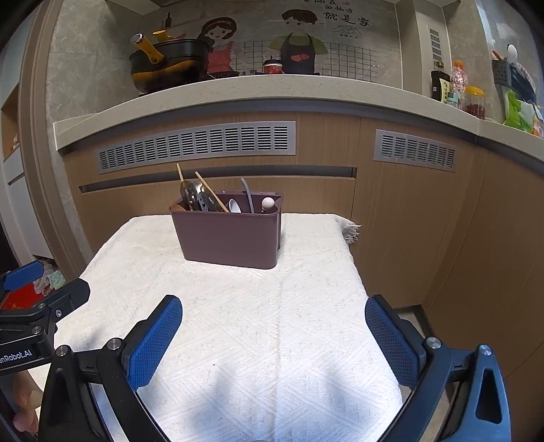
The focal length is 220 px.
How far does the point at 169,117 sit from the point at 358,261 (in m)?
0.654

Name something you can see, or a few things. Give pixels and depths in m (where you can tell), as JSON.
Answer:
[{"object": "yellow handle", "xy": [148, 50]}, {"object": "pale countertop", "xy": [239, 93], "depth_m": 0.405}, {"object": "metal spoon", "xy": [187, 193], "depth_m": 0.387}, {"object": "white textured cloth", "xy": [239, 346], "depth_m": 0.232}]

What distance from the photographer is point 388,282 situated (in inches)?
25.65

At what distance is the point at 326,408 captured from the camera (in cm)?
15.6

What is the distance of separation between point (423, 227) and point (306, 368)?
564 millimetres

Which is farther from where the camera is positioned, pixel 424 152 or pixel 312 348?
pixel 424 152

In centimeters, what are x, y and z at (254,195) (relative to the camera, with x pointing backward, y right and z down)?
(-38.2, -3.1, -4.6)

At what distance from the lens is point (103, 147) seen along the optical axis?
477mm

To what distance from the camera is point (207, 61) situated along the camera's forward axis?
0.640m

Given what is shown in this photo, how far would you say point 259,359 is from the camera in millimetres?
215

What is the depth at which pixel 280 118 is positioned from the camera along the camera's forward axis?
1.477ft

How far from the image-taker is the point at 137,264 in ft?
1.215

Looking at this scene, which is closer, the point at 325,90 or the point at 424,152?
the point at 325,90

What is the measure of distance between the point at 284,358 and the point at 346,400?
0.089 m

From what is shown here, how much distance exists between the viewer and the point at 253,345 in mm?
233

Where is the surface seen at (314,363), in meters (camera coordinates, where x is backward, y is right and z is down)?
(-0.208, 0.048, 0.161)

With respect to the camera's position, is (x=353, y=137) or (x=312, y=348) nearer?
(x=312, y=348)

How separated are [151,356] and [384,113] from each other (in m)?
0.569
